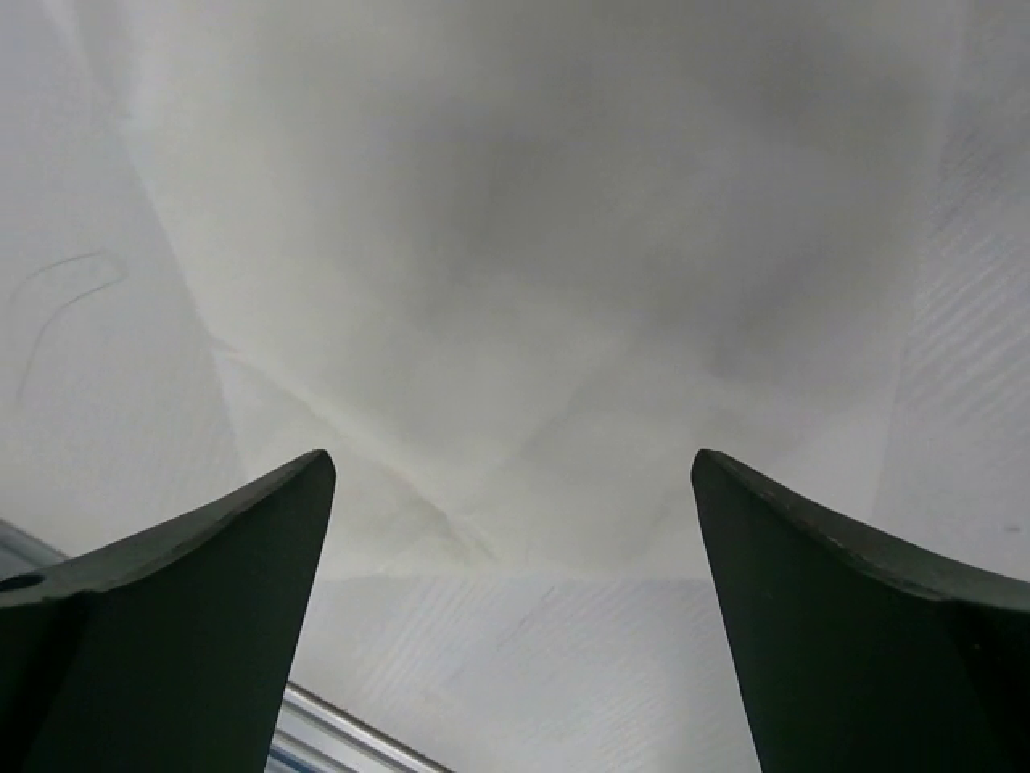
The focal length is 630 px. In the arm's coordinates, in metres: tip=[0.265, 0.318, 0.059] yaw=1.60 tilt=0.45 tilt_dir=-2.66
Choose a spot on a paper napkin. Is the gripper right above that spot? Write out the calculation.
Paper napkin: pixel (531, 290)
Where the gripper would land: (545, 385)
Error right in the image ≈ -0.004 m
Error up in the image ≈ 0.030 m
Image right, in the arm's axes = (cos(yaw), sin(yaw)) = (cos(1.60), sin(1.60)) = (-0.029, 1.000)
Image up, in the arm's axes = (-sin(yaw), cos(yaw)) = (-1.000, -0.029)
Move = error right * image right + error up * image up = -0.004 * (-0.029, 1.000) + 0.030 * (-1.000, -0.029) = (-0.030, -0.005) m
Target = tip + move = (0.265, 0.318) + (-0.030, -0.005) = (0.235, 0.313) m
Length of the move = sqrt((-0.030)^2 + (-0.005)^2) = 0.030 m
Lined up (within 0.02 m)? 0.030 >= 0.02, so no
